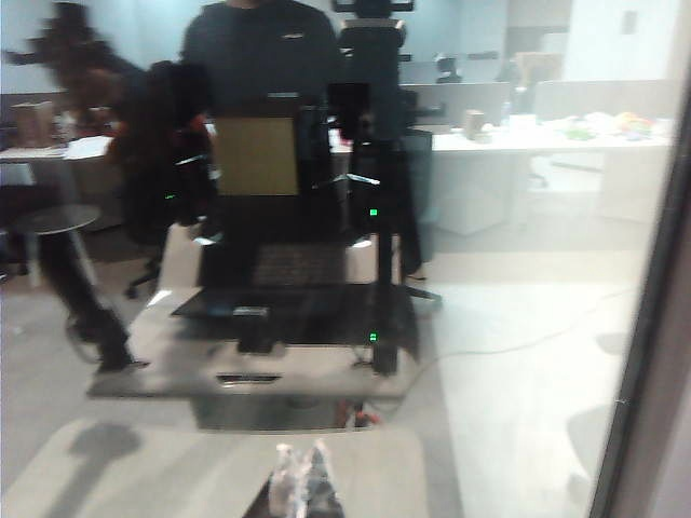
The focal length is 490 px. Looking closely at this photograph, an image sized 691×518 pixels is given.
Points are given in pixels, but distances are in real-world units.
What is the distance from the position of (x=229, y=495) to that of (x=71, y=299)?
1.736 ft

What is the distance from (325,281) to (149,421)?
0.593 m

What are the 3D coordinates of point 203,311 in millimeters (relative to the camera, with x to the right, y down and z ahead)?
(-382, 139, 1266)

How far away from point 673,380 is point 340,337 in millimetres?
935

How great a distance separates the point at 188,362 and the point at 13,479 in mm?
384

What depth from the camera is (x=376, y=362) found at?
1.109 metres

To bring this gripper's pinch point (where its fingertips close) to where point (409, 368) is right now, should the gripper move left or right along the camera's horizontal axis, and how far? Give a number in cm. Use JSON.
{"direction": "right", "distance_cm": 14.0}

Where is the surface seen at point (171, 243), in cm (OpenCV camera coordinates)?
(-54.9, -4.2, 149.6)

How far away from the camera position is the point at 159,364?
113.9cm

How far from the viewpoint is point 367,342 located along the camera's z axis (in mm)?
1199

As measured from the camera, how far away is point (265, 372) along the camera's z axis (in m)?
1.100

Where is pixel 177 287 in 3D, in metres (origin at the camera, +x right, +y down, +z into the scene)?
(-0.513, 0.090, 1.451)

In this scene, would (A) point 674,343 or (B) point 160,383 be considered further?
(B) point 160,383

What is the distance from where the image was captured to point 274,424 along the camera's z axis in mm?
1000

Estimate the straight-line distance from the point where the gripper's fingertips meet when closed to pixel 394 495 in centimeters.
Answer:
83.5

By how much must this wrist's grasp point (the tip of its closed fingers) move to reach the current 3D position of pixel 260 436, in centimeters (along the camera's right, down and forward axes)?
(-17.1, 31.7, 87.5)

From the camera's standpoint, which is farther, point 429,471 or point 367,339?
point 367,339

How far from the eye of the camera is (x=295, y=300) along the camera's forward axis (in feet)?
4.242

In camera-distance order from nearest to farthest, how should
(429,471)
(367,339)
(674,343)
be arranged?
(674,343), (429,471), (367,339)

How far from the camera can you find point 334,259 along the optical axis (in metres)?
1.458

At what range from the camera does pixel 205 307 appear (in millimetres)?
1291

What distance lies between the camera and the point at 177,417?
1.021 metres

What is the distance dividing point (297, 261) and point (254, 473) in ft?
2.216

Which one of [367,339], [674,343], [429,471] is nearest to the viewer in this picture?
[674,343]

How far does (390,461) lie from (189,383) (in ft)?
1.537

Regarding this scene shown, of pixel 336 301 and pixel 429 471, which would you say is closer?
pixel 429 471
